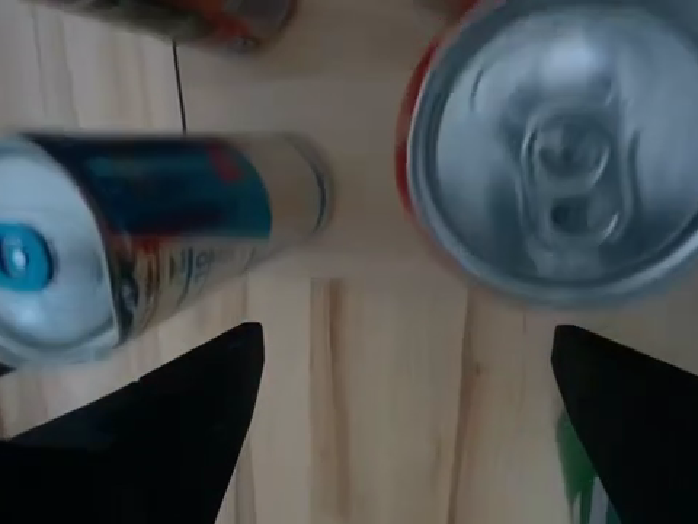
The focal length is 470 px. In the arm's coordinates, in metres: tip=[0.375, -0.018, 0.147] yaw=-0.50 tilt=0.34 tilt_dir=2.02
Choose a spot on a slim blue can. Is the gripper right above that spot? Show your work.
Slim blue can: pixel (90, 219)
Spot straight below the gripper: (467, 261)
Offset right in the picture ≈ -0.061 m
Offset up in the picture ≈ 0.030 m
Picture right, in the arm's axes = (cos(yaw), sin(yaw)) = (cos(-0.50), sin(-0.50)) = (0.878, -0.479)
Picture up, in the arm's axes = (-sin(yaw), cos(yaw)) = (0.479, 0.878)
Move = offset right · picture right + offset up · picture up = -0.061 · (0.878, -0.479) + 0.030 · (0.479, 0.878) = (-0.039, 0.056) m
Goal = tip + move = (0.375, -0.018) + (-0.039, 0.056) = (0.336, 0.038) m
Distance to move = √((-0.039)² + 0.056²) = 0.068 m
Lined up (within 0.02 m)? 0.068 ≥ 0.02, so no
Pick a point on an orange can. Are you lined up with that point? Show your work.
Orange can: pixel (585, 146)
Spot straight below the gripper: (467, 261)
Offset right in the picture ≈ 0.032 m
Offset up in the picture ≈ 0.043 m
Picture right, in the arm's axes = (cos(yaw), sin(yaw)) = (cos(-0.50), sin(-0.50)) = (0.878, -0.479)
Picture up, in the arm's axes = (-sin(yaw), cos(yaw)) = (0.479, 0.878)
Move = offset right · picture right + offset up · picture up = 0.032 · (0.878, -0.479) + 0.043 · (0.479, 0.878) = (0.049, 0.022) m
Goal = tip + move = (0.375, -0.018) + (0.049, 0.022) = (0.424, 0.004) m
Distance to move = √(0.049² + 0.022²) = 0.054 m
Lined up (within 0.02 m)? 0.054 ≥ 0.02, so no
